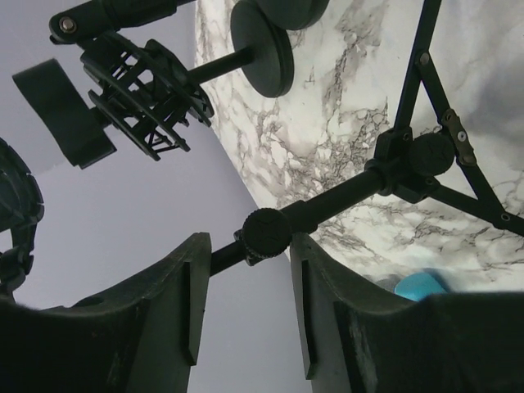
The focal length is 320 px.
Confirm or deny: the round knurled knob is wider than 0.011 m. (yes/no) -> Yes.
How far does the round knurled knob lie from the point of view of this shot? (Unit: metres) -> 0.142 m.
